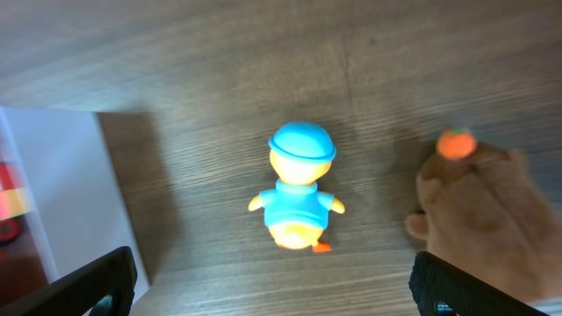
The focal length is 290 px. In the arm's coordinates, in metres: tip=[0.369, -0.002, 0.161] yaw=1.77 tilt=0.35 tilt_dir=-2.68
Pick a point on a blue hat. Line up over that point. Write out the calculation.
Blue hat: pixel (301, 140)
Spot straight below the gripper: (295, 186)
Gap right in the picture ≈ 0.004 m
Gap up in the picture ≈ 0.037 m
Picture right, in the arm's axes = (cos(yaw), sin(yaw)) = (cos(1.77), sin(1.77)) = (-0.198, 0.980)
Picture up, in the arm's axes = (-sin(yaw), cos(yaw)) = (-0.980, -0.198)
Move = gap right × picture right + gap up × picture up = 0.004 × (-0.198, 0.980) + 0.037 × (-0.980, -0.198) = (-0.037, -0.003) m
Target = tip + move = (0.369, -0.002) + (-0.037, -0.003) = (0.332, -0.005) m
Distance to move = √((-0.037)² + (-0.003)²) = 0.037 m
Lined up to begin with (within 0.02 m)? 0.037 ≥ 0.02, so no
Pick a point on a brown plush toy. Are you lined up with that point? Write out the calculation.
Brown plush toy: pixel (488, 224)
Spot straight below the gripper: (295, 186)
Gap right in the picture ≈ 0.122 m
Gap up in the picture ≈ -0.012 m
Picture right, in the arm's axes = (cos(yaw), sin(yaw)) = (cos(1.77), sin(1.77)) = (-0.198, 0.980)
Picture up, in the arm's axes = (-sin(yaw), cos(yaw)) = (-0.980, -0.198)
Move = gap right × picture right + gap up × picture up = 0.122 × (-0.198, 0.980) + (-0.012) × (-0.980, -0.198) = (-0.012, 0.122) m
Target = tip + move = (0.369, -0.002) + (-0.012, 0.122) = (0.357, 0.120) m
Distance to move = √((-0.012)² + 0.122²) = 0.123 m
Lined up (within 0.02 m)? 0.123 ≥ 0.02, so no
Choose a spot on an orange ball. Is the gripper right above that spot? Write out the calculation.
Orange ball: pixel (457, 143)
Spot straight below the gripper: (295, 186)
Gap right in the picture ≈ 0.115 m
Gap up in the picture ≈ 0.037 m
Picture right, in the arm's axes = (cos(yaw), sin(yaw)) = (cos(1.77), sin(1.77)) = (-0.198, 0.980)
Picture up, in the arm's axes = (-sin(yaw), cos(yaw)) = (-0.980, -0.198)
Move = gap right × picture right + gap up × picture up = 0.115 × (-0.198, 0.980) + 0.037 × (-0.980, -0.198) = (-0.059, 0.105) m
Target = tip + move = (0.369, -0.002) + (-0.059, 0.105) = (0.310, 0.103) m
Distance to move = √((-0.059)² + 0.105²) = 0.120 m
Lined up (within 0.02 m)? 0.120 ≥ 0.02, so no
